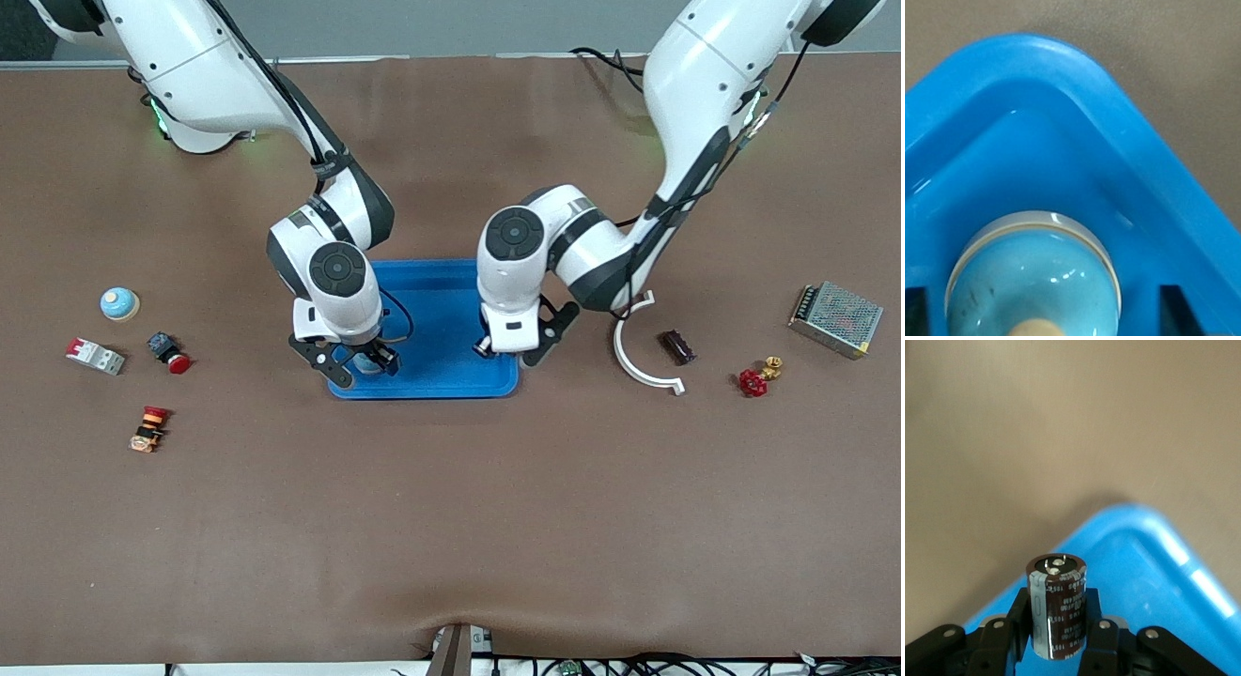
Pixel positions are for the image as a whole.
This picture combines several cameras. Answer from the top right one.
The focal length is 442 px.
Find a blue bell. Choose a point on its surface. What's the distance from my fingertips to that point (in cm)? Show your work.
Where the fingertips would meet: pixel (1042, 298), depth ≈ 16.4 cm
Blue bell: pixel (1034, 304), depth ≈ 13.4 cm
Forward = object depth − fingertip depth = 13.4 − 16.4 = -3.0 cm
Right of the fingertips ≈ -0.1 cm
Down from the fingertips ≈ -0.9 cm
Distance = √(forward² + right² + down²) = √((-3.0)² + (-0.1)² + (-0.9)²) = 3.1 cm
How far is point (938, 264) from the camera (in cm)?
17.0
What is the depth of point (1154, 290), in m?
0.176
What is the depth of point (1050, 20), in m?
0.166
